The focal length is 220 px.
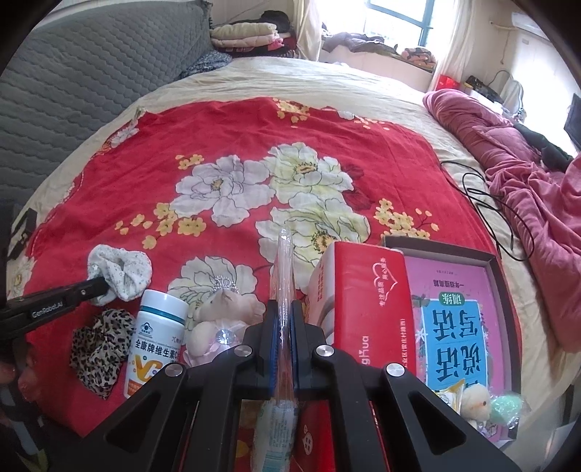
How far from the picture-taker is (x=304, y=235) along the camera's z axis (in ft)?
0.919

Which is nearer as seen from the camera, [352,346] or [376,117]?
[352,346]

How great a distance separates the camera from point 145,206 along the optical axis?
292mm

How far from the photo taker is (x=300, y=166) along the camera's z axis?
1.181 feet

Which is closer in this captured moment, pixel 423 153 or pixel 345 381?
pixel 345 381

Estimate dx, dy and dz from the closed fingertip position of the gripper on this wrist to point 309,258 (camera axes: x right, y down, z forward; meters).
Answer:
(0.026, -0.025, 0.124)

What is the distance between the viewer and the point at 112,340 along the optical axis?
0.538 ft

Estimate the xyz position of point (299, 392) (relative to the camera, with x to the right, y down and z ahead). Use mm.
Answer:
(5, 49, 65)

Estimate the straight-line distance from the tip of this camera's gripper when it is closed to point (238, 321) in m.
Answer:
0.071

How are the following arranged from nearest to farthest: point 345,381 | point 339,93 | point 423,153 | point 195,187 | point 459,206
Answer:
point 345,381 → point 195,187 → point 459,206 → point 423,153 → point 339,93

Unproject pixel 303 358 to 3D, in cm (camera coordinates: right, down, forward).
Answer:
(0.7, 4.1, 7.7)

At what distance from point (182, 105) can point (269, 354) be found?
63.6cm

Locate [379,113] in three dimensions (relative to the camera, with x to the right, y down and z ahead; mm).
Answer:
(313, -454, 603)

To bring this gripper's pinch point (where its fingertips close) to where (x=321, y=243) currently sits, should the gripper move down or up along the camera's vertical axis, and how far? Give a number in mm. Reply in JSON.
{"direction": "up", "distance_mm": 43}

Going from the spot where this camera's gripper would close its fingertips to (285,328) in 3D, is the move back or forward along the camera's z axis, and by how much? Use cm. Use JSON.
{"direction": "back", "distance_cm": 2.6}

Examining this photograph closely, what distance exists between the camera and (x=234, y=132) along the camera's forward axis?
420 mm

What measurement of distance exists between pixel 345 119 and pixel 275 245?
1.397 feet

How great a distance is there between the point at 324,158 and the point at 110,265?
0.370 metres

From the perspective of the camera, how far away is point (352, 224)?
0.294 m

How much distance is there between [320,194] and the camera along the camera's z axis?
0.327 m

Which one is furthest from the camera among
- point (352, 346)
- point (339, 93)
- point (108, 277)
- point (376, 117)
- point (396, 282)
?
point (339, 93)

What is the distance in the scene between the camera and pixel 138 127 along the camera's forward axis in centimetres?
43.6

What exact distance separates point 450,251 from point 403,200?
0.413ft

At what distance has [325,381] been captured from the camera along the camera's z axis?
0.068 meters

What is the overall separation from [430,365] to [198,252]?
11.76 inches

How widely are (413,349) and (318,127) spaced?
0.469 m

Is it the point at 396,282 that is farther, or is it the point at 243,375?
the point at 396,282
